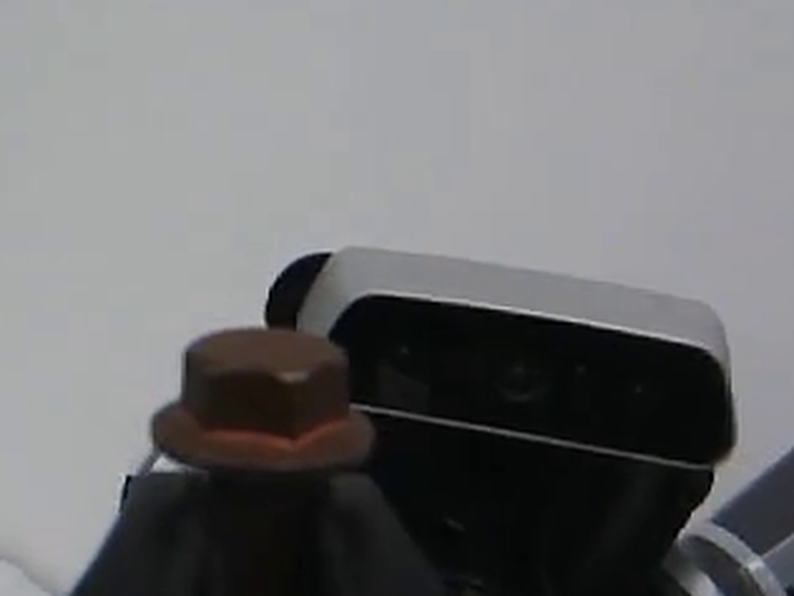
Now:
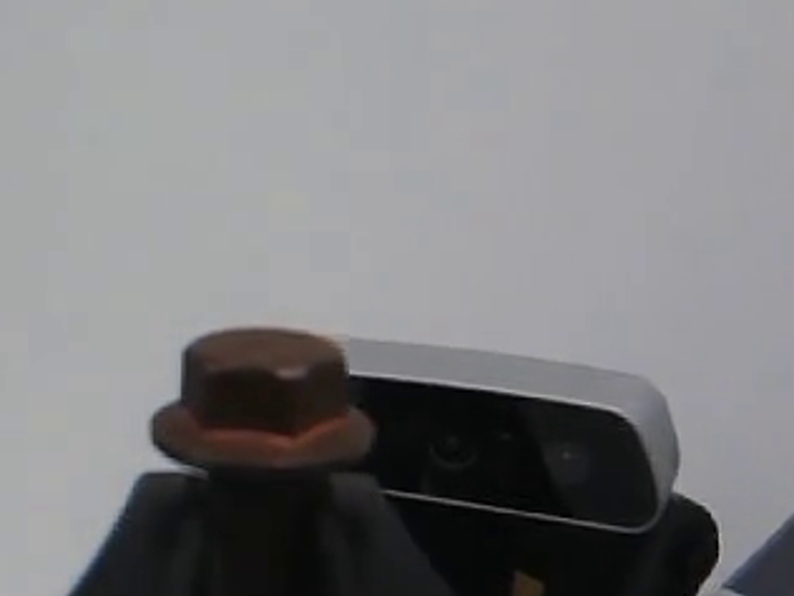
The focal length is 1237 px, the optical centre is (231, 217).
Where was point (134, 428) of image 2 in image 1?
[115, 334]
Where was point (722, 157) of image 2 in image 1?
[741, 85]
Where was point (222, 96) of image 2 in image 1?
out of view
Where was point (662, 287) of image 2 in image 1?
[667, 218]
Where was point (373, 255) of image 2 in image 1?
[371, 170]
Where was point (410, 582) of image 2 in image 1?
on the gripper
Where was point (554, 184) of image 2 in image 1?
[564, 106]
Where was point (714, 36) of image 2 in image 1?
out of view
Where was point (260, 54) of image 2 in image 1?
out of view
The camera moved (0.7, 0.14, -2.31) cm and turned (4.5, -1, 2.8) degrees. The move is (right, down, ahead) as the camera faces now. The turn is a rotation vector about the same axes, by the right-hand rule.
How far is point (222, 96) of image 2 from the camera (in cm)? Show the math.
Same point in image 1: out of view, so can't triangulate
Depth by eye: about 65.8 cm
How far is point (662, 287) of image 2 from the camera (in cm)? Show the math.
Same point in image 1: (667, 218)
Lens distortion: small
Corrected for the turn = (667, 218) rotated by (-4.5, 1, -2.8) degrees = (694, 294)
Shift in x = 694 - 662 = 32 px
Pixels from centre = 694 - 231 = 463 px
Depth = (focal length * move right - pixels from centre * move ahead) / shift = (1237 * 0.7 - 463 * (-2.31)) / 32 = (865.9 - (-1069.53)) / 32 = 1935.43 / 32 = 60.5 cm
